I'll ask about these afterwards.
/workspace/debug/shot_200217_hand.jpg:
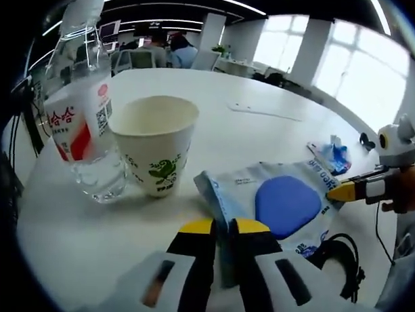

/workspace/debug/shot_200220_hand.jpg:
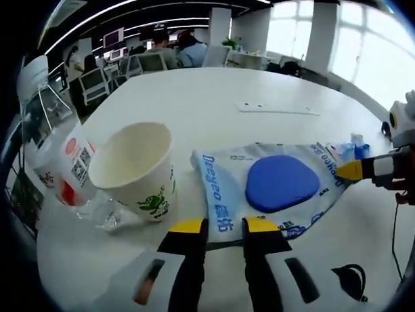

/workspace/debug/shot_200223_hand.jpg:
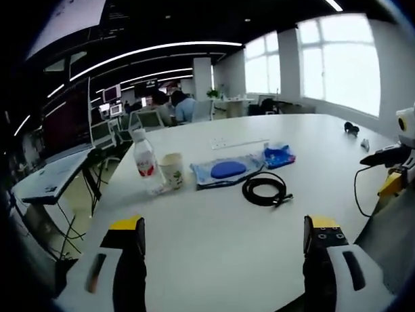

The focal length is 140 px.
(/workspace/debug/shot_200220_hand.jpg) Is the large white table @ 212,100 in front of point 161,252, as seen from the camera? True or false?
False
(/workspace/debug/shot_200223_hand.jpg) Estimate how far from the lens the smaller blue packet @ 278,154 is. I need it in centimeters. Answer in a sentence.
That's 47.2 centimetres.
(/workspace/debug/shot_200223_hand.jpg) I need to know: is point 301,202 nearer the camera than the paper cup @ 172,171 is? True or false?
True
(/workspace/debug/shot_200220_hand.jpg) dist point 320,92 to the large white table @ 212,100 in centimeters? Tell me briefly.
75.3 centimetres or so.
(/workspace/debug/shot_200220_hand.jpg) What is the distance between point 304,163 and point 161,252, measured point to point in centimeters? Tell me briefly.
approx 20.5 centimetres
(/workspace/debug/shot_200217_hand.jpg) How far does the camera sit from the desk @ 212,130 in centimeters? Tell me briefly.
Depth: 25.1 centimetres.
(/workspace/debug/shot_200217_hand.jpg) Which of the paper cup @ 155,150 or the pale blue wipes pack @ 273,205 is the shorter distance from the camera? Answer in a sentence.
The paper cup is closer to the camera.
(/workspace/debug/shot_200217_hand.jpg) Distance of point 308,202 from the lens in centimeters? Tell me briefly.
Somewhere near 13.9 centimetres.
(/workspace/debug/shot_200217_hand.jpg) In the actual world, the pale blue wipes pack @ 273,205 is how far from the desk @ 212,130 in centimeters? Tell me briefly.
Estimated: 16.3 centimetres.
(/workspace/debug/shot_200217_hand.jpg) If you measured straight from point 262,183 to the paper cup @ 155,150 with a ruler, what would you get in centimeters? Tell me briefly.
About 12.5 centimetres.
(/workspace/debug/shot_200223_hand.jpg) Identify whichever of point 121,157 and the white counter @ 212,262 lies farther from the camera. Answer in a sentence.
The more distant is point 121,157.
